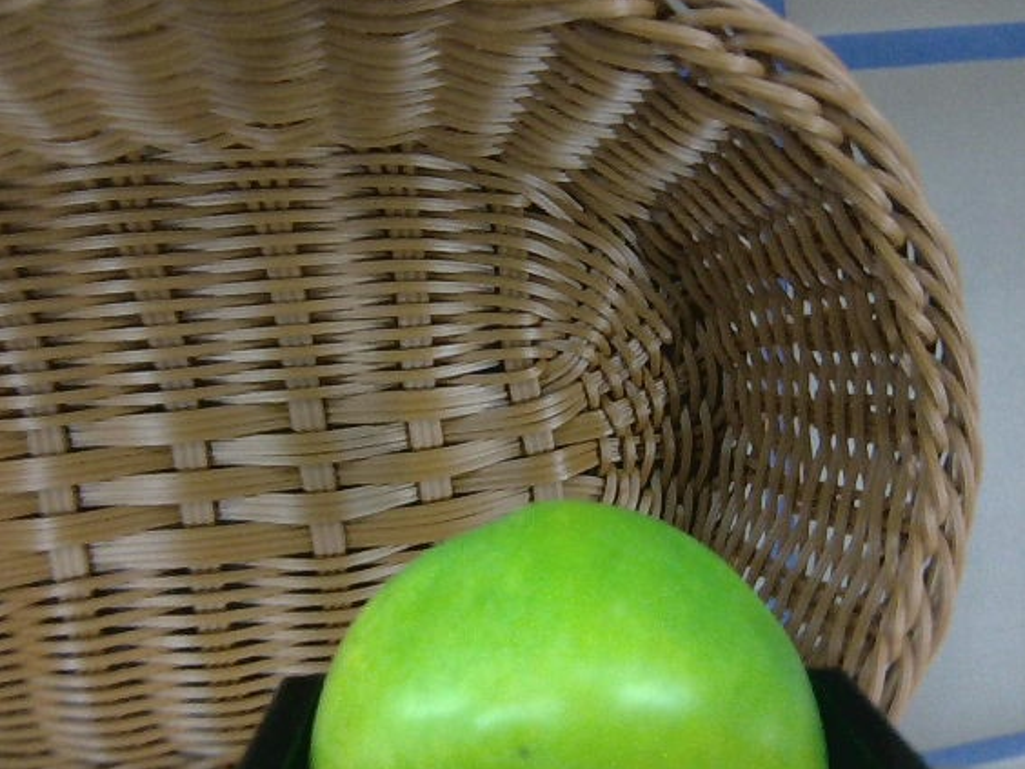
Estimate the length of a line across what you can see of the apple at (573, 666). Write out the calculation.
Real size ~ 7.0 cm
Edge pixels: (331, 666), (802, 666)
Apparent size = 802 - 331 = 471 px
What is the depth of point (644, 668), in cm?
10.8
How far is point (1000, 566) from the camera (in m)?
0.296
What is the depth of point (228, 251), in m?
0.218
